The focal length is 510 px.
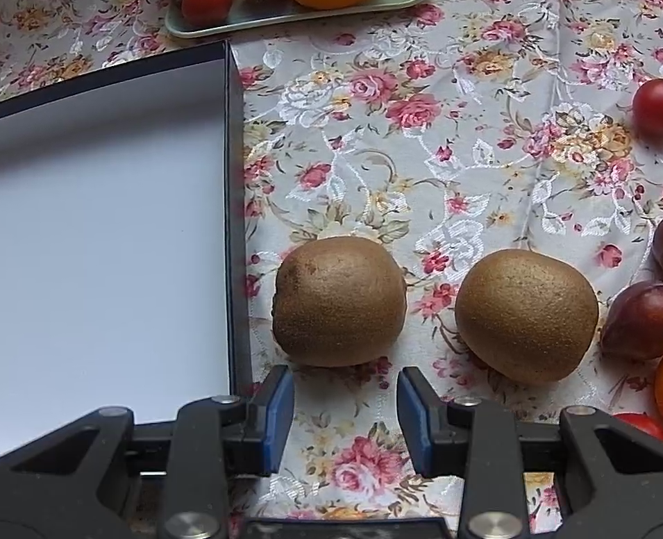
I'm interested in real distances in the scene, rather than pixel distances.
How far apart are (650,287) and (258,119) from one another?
21.4 cm

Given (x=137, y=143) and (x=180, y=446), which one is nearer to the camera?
(x=180, y=446)

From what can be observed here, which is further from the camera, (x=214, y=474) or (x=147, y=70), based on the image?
(x=147, y=70)

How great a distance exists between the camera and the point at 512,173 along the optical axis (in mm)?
242

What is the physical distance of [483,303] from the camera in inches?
7.19

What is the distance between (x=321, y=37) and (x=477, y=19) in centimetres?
10.0

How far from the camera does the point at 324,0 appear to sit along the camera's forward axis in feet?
0.931

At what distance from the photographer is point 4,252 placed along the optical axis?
0.256 meters

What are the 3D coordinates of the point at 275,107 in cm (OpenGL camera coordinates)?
(-3.2, 9.0, -27.7)

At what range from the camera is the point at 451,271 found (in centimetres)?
22.6

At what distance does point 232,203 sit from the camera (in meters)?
0.216

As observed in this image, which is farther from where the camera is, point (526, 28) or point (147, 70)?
point (526, 28)

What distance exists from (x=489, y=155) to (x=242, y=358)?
0.507 feet

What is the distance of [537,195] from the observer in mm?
235

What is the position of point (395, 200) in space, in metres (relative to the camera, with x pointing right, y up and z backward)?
(0.030, 0.033, -0.244)

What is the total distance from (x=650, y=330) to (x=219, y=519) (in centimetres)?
18.5

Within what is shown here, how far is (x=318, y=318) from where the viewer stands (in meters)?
0.185
